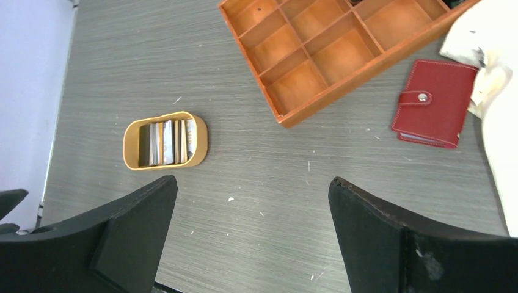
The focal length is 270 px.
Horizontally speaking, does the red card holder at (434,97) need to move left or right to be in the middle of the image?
Left
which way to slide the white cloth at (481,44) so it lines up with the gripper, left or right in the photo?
Left
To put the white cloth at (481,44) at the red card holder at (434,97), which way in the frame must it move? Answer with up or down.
Down
